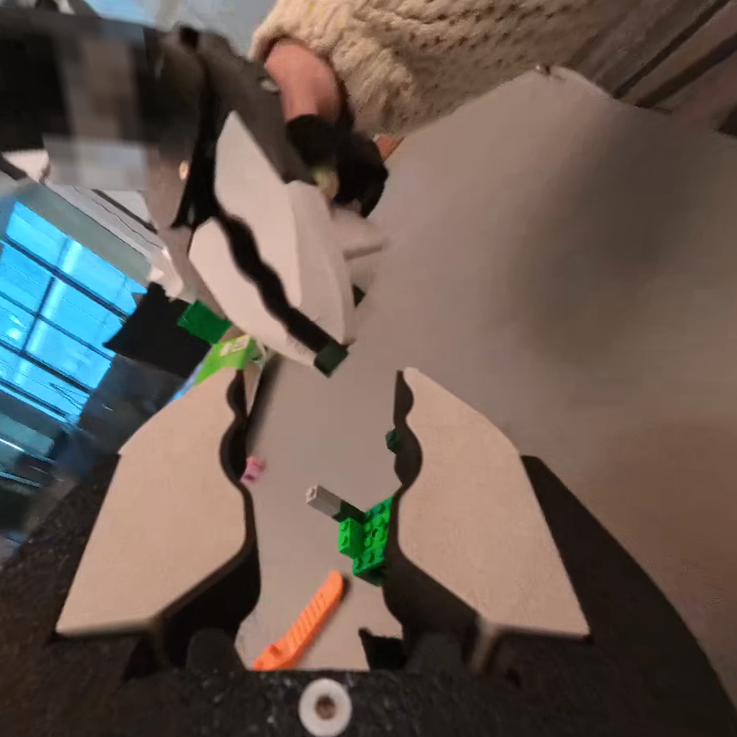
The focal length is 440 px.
(1) Need depth of the point at (263, 335) from the camera. Tell me briefly.
Solution: Depth: 169 mm.
(2) Checking: how far is the point at (464, 502) from my camera right now? Tell me briefly.
Solution: Looks like 82 mm.
(3) Can you measure the point at (430, 395) to the point at (543, 105)? Tell me briefly.
Solution: roughly 393 mm
(4) Checking: how far is the point at (543, 105) from my camera right now? Answer in a sentence.
Solution: That's 409 mm.
(5) Tell me the distance from the camera to the point at (430, 395). Answer in a sentence.
Solution: I'd estimate 114 mm.
(6) Depth-wise, the point at (471, 91) or the point at (282, 59): which comes first? Answer in a sentence.
Solution: It's the point at (282, 59).
